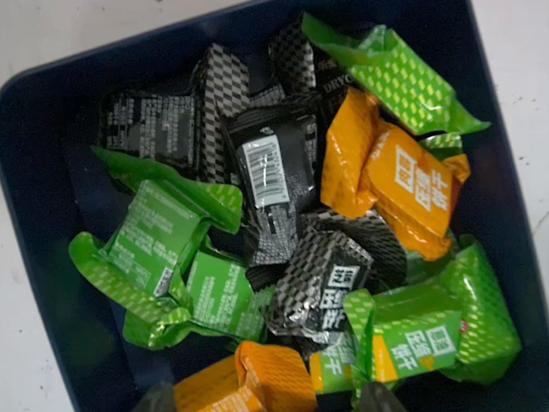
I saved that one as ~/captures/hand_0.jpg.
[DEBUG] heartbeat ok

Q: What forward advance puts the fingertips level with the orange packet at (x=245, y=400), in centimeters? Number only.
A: 4.3
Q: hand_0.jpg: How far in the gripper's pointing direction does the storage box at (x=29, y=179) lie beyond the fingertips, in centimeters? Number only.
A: 6.7
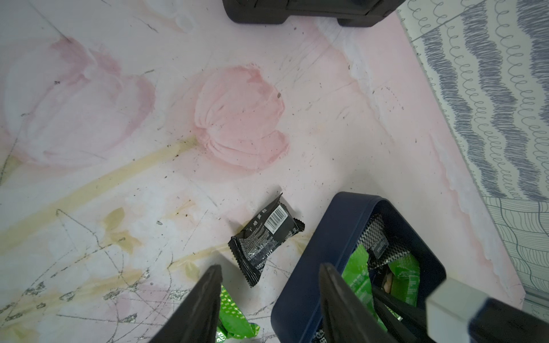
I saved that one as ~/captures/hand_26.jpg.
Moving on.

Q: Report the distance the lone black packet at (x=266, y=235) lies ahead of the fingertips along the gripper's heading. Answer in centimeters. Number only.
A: 8.1
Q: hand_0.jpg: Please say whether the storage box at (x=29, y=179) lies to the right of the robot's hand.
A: No
